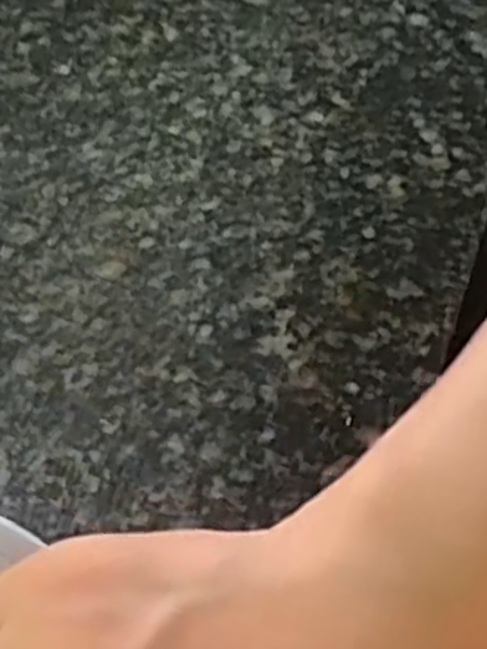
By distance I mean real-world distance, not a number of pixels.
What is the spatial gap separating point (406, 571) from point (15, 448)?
142 millimetres

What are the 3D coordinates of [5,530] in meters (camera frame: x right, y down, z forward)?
(-0.054, 0.046, 0.202)

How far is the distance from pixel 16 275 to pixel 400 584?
0.18m

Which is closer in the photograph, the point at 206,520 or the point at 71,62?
the point at 206,520

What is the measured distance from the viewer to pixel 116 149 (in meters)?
0.33

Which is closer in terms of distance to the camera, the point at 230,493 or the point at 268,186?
the point at 230,493

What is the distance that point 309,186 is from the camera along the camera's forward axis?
0.32 metres

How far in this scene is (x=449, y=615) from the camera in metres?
0.18

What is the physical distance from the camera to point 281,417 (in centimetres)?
28.3

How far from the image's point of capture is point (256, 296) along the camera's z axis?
0.30 meters

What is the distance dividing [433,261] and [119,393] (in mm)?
112

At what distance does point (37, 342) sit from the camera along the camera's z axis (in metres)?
0.29

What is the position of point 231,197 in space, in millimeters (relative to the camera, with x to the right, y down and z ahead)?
(-4, -43, 318)

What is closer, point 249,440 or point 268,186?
point 249,440

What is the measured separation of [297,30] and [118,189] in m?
0.09

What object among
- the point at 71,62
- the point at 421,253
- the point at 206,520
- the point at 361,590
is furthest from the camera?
the point at 71,62

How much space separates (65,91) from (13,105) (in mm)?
19

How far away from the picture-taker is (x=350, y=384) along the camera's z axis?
0.29 metres

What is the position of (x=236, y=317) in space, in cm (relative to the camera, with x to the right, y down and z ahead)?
(-0.2, -0.2, 29.7)

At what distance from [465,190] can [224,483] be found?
0.434 ft

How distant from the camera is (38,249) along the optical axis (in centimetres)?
30.7

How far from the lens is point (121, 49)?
34.5cm

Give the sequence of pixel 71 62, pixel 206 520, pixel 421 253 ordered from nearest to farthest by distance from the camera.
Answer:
pixel 206 520, pixel 421 253, pixel 71 62
